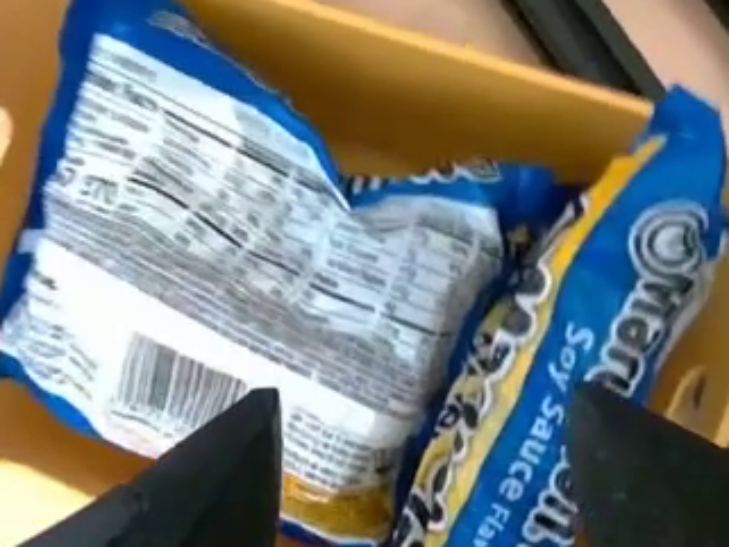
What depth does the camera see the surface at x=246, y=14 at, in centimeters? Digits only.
19
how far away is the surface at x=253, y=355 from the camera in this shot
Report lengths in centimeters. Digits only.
17
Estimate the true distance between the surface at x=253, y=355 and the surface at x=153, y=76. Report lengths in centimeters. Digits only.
7
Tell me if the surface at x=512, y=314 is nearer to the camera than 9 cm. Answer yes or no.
no
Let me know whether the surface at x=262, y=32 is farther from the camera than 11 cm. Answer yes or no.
yes
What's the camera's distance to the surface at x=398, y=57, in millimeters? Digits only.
175
